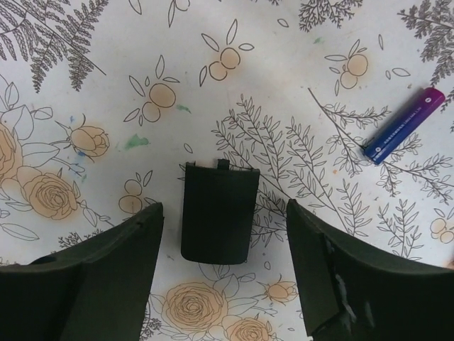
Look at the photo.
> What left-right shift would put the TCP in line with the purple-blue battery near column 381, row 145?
7.8 cm right
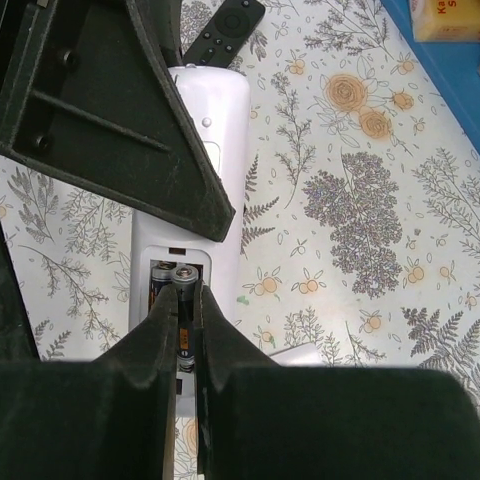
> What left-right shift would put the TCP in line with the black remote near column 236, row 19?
4.2 cm right
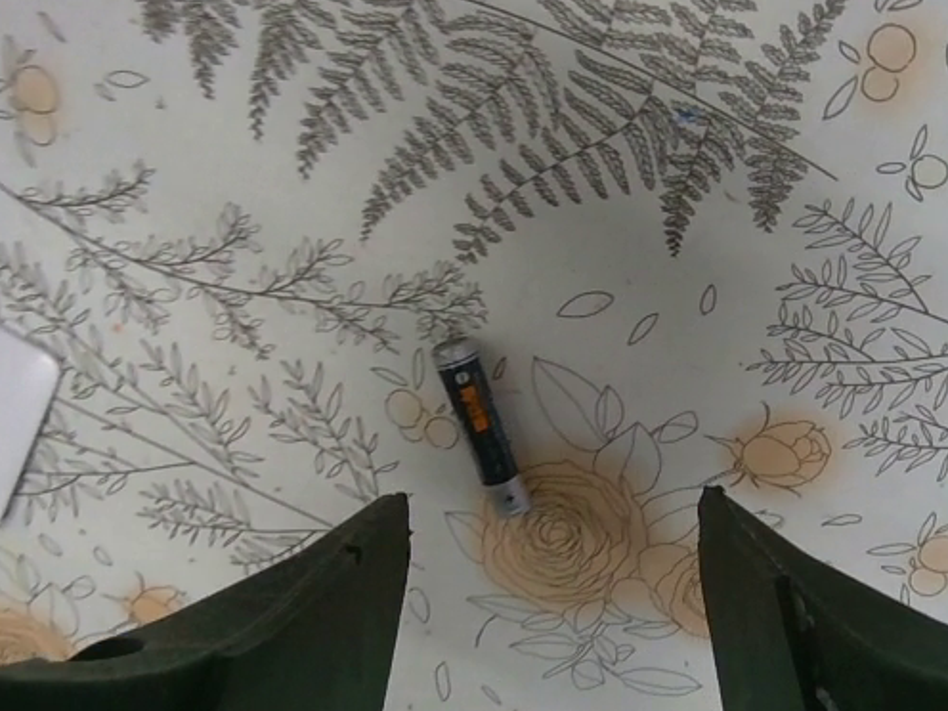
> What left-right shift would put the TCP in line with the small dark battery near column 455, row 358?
2.2 cm left
